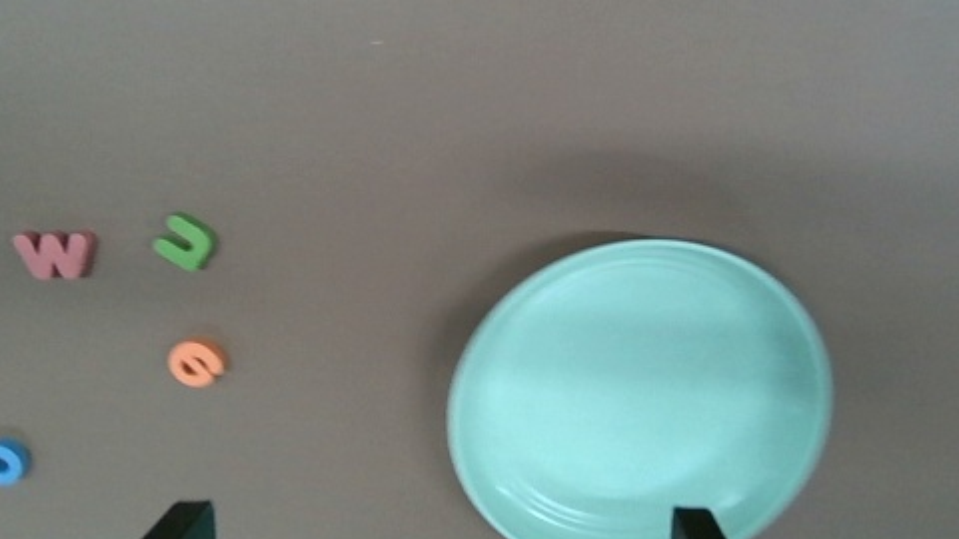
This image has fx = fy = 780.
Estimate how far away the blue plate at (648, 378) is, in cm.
40.3
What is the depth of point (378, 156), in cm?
38.2
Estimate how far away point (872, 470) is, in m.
0.444
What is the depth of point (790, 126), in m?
0.384
